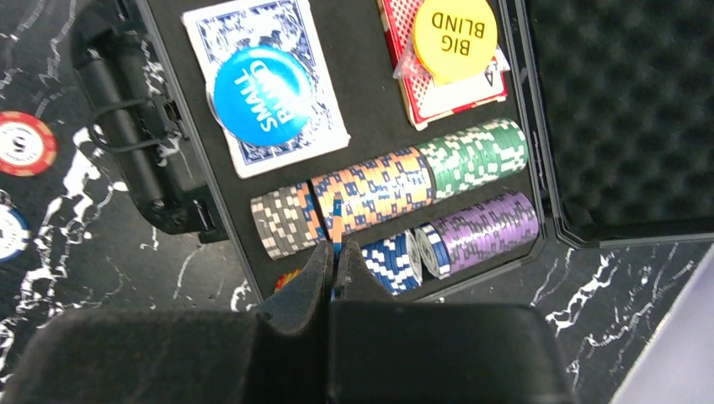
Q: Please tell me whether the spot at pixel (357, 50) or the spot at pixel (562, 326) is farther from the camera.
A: spot at pixel (562, 326)
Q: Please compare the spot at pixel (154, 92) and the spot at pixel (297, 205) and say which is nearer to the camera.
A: spot at pixel (297, 205)
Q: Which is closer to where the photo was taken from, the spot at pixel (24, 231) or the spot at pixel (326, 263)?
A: spot at pixel (326, 263)
